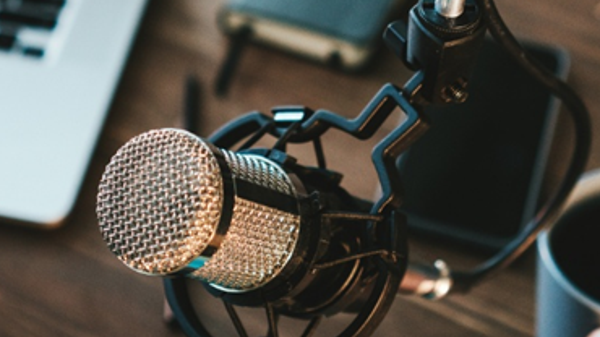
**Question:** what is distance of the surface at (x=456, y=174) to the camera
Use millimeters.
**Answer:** about 788 mm

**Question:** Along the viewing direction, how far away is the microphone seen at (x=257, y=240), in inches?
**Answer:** about 21.9 in

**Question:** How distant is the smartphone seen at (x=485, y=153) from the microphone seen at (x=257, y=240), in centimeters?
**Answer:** about 26.5 cm

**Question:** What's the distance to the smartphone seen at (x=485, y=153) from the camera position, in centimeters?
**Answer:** about 79.7 cm

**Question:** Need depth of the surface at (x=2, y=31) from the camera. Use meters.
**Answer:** about 0.863 m

